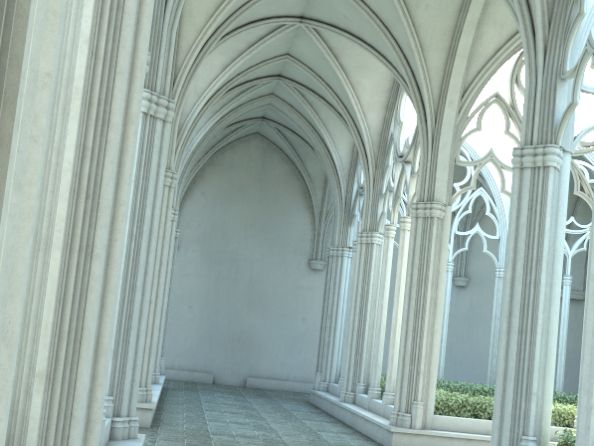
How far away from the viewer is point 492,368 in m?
23.3

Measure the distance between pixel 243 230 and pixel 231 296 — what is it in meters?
2.05

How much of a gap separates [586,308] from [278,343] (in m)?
18.9

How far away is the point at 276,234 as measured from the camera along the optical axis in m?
27.2

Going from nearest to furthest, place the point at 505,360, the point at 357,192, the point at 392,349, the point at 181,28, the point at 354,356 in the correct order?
1. the point at 505,360
2. the point at 181,28
3. the point at 392,349
4. the point at 354,356
5. the point at 357,192

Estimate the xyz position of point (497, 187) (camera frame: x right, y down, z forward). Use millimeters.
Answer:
(5415, -947, 23827)

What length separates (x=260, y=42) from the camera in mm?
17871

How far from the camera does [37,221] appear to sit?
4.84 meters

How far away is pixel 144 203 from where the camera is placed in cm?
952

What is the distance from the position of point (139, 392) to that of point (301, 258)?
1393 cm

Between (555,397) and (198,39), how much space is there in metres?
13.7

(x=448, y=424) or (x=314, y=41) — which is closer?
(x=448, y=424)

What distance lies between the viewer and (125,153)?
507cm

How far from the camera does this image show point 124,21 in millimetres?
5051

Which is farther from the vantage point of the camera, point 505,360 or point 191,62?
point 191,62

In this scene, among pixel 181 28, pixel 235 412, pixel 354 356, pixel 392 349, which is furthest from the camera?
pixel 354 356

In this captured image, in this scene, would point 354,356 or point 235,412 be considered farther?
point 354,356

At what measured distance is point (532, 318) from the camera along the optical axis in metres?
9.83

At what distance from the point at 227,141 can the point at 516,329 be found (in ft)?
56.5

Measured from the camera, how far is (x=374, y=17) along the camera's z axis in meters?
15.1

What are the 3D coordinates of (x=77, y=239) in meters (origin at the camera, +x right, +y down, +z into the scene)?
(-1.19, 0.09, 4.76)

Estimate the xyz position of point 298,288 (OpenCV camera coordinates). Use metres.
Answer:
(0.06, 2.01, 27.14)

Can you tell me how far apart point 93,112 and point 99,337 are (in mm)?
1248
